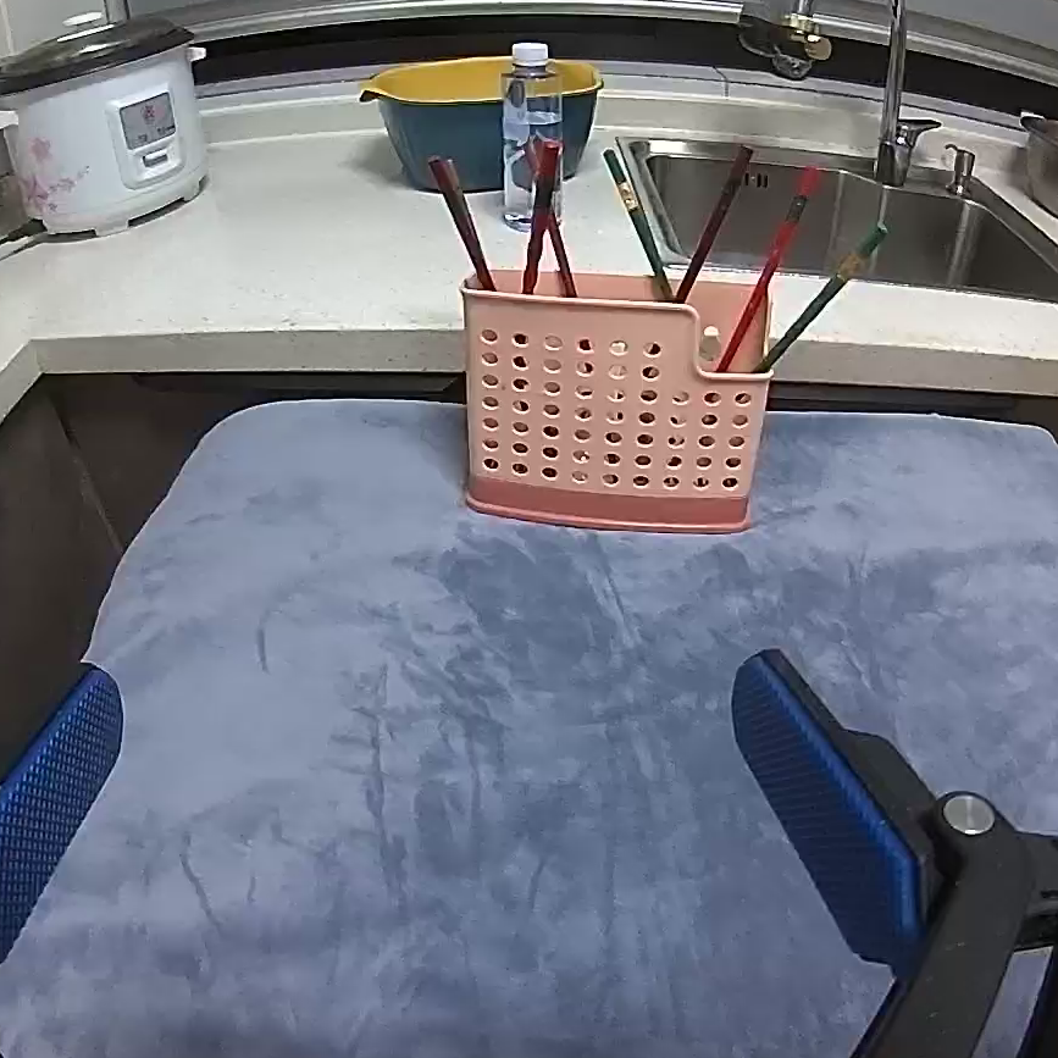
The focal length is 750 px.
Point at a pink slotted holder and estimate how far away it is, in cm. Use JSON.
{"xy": [598, 422], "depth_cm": 43.4}
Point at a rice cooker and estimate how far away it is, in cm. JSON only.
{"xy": [97, 114], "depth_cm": 70.8}
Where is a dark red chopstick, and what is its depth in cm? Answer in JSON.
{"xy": [476, 256], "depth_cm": 46.9}
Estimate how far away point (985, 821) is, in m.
0.062
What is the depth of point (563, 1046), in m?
0.223
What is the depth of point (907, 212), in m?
0.859
